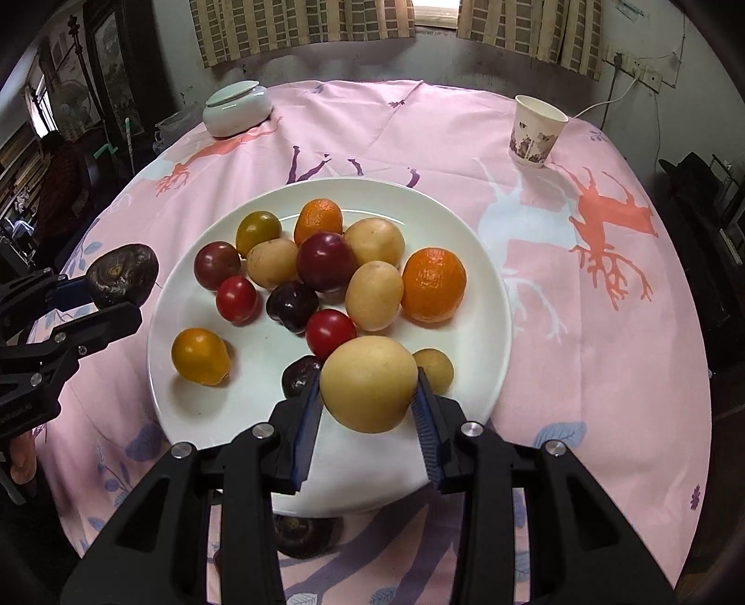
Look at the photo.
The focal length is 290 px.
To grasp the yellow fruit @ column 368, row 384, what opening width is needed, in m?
0.035 m
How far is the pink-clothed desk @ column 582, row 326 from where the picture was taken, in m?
0.180 m
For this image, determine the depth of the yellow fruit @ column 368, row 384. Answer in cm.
9.4 cm
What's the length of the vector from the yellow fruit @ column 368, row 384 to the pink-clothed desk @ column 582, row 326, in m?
0.190 m
